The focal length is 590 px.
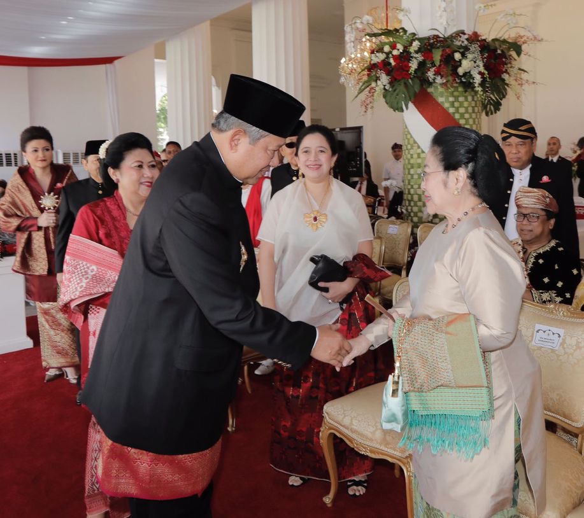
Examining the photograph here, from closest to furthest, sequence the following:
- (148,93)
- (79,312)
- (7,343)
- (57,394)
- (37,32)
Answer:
(79,312)
(57,394)
(7,343)
(37,32)
(148,93)

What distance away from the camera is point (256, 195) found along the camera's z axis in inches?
160

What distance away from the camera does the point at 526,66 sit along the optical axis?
11.4 m

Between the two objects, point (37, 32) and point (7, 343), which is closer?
point (7, 343)

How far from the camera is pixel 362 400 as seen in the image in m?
2.50

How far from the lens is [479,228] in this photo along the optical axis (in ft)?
5.16

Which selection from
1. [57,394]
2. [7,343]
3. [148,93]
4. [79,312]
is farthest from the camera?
[148,93]

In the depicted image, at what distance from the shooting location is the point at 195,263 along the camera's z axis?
159 centimetres

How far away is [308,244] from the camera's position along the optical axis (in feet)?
9.11

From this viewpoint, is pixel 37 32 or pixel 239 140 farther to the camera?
pixel 37 32

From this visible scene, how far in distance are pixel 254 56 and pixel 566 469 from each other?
5.47 m

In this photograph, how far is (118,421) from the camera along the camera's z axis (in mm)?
1728

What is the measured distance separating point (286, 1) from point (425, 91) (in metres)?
2.62

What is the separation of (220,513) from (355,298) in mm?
1144

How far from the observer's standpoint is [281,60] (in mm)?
6211

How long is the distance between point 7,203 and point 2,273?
0.79m

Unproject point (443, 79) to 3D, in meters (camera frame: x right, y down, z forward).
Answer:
(1.06, -1.26, 4.11)

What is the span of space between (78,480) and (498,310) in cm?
233

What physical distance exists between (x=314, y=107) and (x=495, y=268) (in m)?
15.8

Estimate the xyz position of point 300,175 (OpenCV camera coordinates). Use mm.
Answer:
(54, -538, 3805)

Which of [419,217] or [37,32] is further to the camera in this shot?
[37,32]

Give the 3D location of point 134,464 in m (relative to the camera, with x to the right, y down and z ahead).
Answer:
(-0.49, 0.64, 1.83)

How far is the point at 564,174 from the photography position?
3.85 meters
